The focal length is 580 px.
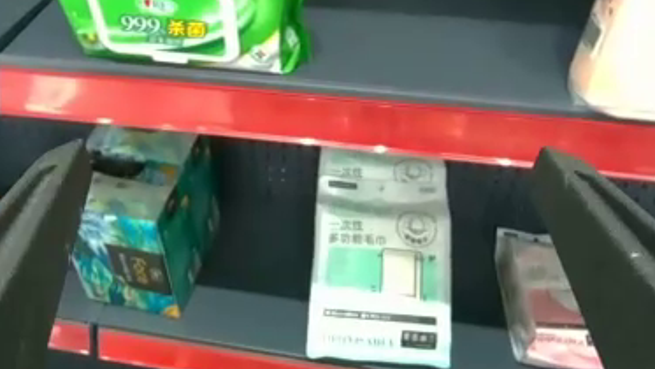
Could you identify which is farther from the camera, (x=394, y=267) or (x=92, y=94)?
(x=394, y=267)

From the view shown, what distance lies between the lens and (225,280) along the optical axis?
0.74m

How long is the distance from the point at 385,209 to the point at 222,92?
0.35 m

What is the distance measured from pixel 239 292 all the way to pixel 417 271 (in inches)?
8.71

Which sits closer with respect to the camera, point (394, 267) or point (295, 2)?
point (295, 2)

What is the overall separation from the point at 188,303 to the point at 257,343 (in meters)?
0.10

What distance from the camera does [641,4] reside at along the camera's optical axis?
15.19 inches

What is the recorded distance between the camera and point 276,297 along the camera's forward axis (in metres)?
0.73

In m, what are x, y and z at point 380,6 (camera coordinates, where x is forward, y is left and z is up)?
(0.539, -0.046, 0.163)

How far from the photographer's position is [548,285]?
746mm

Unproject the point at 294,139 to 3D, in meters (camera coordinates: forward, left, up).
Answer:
(0.434, 0.026, 0.034)

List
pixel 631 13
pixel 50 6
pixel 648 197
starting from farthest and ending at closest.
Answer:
pixel 648 197 > pixel 50 6 > pixel 631 13

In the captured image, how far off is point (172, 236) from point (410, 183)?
11.82 inches

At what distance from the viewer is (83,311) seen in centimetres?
66.8

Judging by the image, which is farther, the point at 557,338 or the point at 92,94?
the point at 557,338

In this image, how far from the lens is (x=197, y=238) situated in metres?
0.72

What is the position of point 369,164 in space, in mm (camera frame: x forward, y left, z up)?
(750, -50, 26)

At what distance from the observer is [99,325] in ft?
2.15

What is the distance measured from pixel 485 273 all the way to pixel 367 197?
199 millimetres

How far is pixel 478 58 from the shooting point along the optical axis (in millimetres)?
482

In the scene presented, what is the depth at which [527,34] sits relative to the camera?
1.707ft

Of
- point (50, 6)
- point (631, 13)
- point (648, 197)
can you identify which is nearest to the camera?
point (631, 13)

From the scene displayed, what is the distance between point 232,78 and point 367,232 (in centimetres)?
33.5
